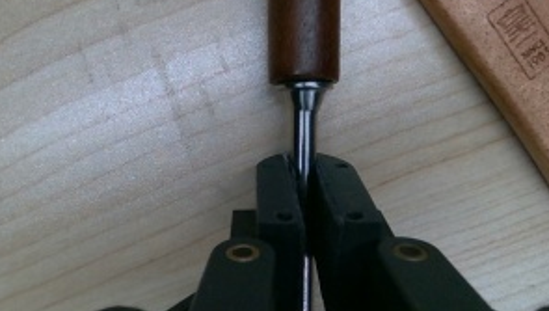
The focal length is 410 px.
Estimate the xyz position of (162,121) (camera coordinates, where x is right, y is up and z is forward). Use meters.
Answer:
(-0.030, 0.009, 0.109)

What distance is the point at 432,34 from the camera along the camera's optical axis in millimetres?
112

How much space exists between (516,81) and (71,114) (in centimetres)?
11.7

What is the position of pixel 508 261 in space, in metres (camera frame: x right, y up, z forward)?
(0.067, -0.031, 0.117)

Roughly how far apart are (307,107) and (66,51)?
6.8 centimetres

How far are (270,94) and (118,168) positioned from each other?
0.05m

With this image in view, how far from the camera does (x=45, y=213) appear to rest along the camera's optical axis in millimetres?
109

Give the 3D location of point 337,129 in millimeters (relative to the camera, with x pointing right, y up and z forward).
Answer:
(17, 7, 112)

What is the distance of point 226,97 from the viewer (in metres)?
0.11

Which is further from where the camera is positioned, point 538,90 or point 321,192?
point 538,90

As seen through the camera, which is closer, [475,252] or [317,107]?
[317,107]

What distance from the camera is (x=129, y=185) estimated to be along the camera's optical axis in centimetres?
11.0

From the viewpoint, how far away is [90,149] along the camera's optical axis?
0.11 meters

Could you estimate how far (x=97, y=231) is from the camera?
110 millimetres

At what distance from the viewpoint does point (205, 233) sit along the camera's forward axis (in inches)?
4.40

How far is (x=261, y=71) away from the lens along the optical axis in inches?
4.32

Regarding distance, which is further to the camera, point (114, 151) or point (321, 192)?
point (114, 151)

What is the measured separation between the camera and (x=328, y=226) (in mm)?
78

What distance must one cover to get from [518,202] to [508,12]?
0.05 meters

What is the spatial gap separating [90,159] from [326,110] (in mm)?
66
